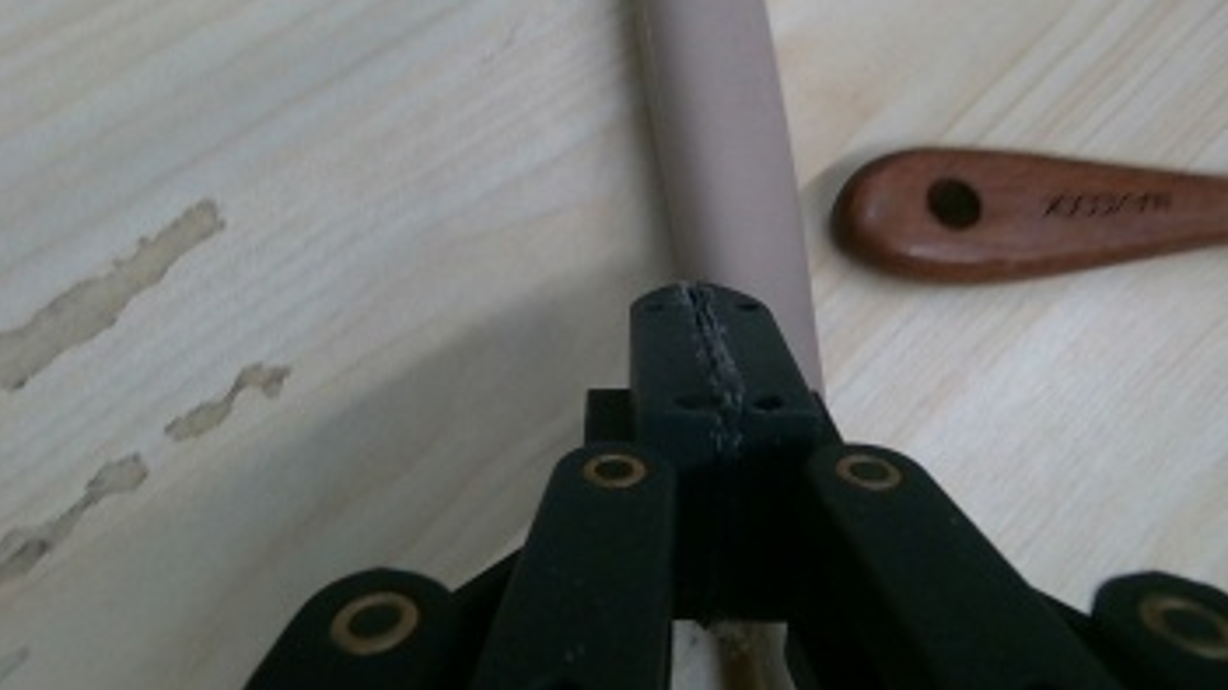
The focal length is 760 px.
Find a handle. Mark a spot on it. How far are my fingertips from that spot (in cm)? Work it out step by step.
Where the fingertips would meet: at (691, 352), depth ≈ 11.4 cm
Handle: at (953, 215), depth ≈ 12.6 cm
Ahead = object depth − fingertip depth = 12.6 − 11.4 = 1.2 cm
Right of the fingertips ≈ 4.5 cm
Down from the fingertips ≈ -2.2 cm
Total distance = √(ahead² + right² + down²) = √(1.2² + 4.5² + (-2.2)²) = 5.2 cm
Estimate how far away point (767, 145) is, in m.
0.107
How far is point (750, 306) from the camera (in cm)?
9.7
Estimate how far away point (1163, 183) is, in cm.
13.2
